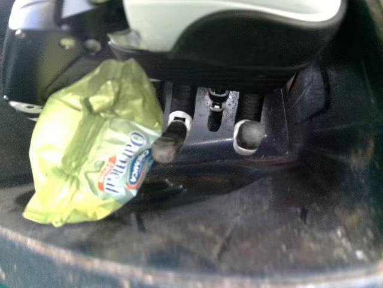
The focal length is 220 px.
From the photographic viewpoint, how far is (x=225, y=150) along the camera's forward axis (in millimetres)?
329

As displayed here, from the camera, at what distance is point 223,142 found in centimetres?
33.5

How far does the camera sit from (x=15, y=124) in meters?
0.215

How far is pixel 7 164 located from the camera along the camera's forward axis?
202 millimetres

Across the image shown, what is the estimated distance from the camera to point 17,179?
21.2 centimetres

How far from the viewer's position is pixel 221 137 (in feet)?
1.120
